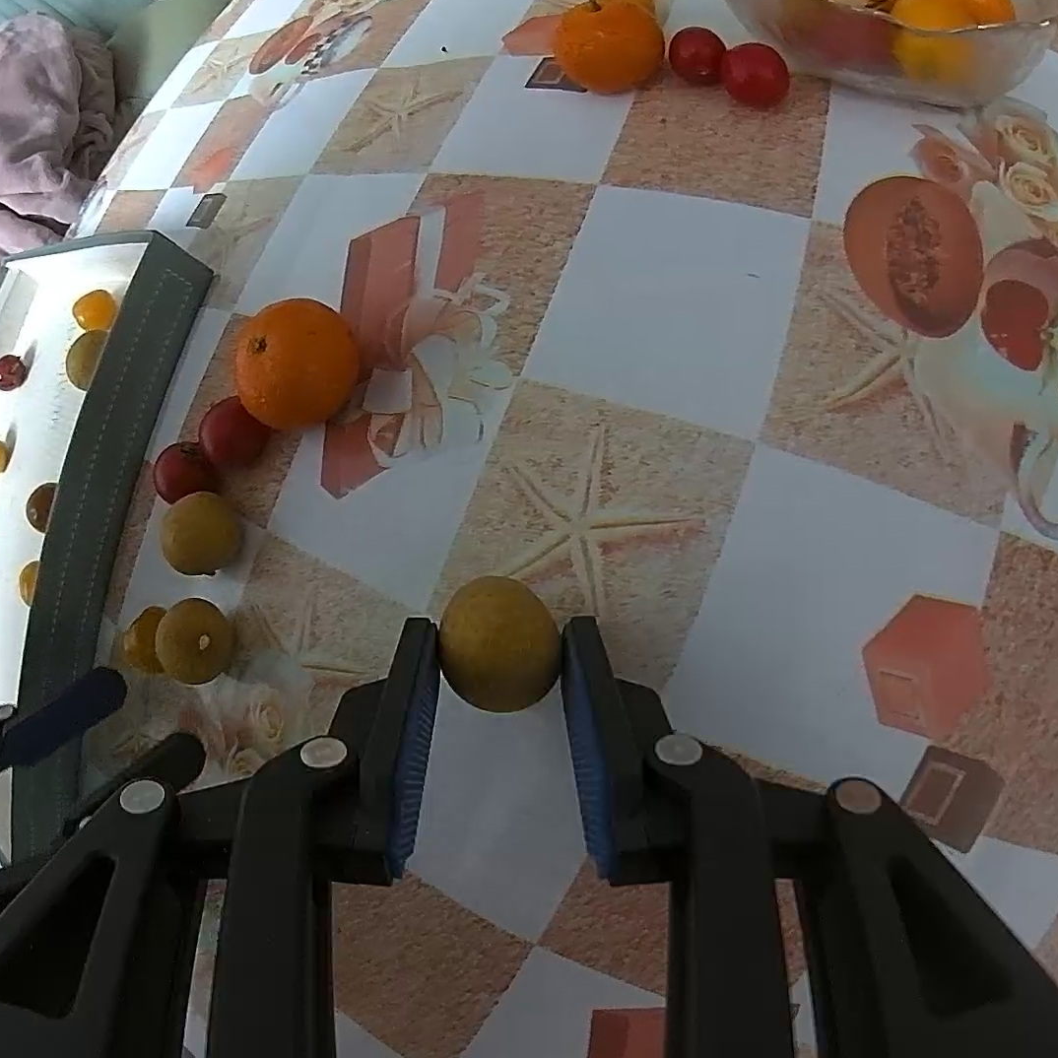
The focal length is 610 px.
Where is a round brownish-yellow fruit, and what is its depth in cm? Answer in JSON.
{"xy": [497, 628], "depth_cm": 11.1}
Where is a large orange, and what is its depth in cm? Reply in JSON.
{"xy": [295, 362], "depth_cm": 15.6}
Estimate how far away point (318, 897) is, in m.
0.055
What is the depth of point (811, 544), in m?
0.120
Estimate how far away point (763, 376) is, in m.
0.133
